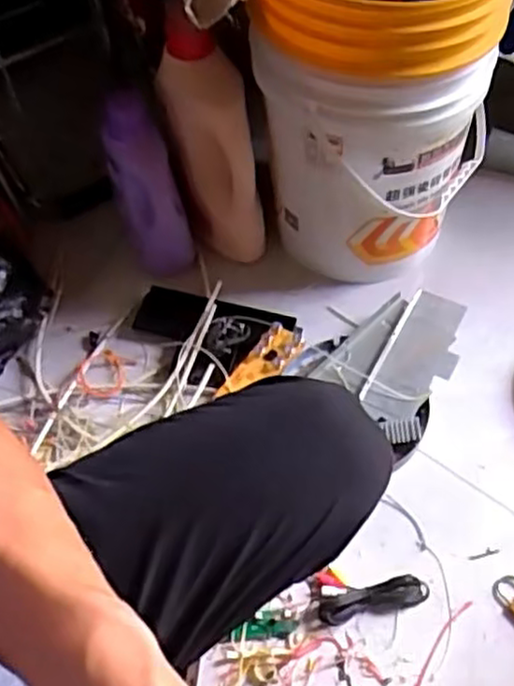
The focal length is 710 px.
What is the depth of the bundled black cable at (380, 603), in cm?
79.6
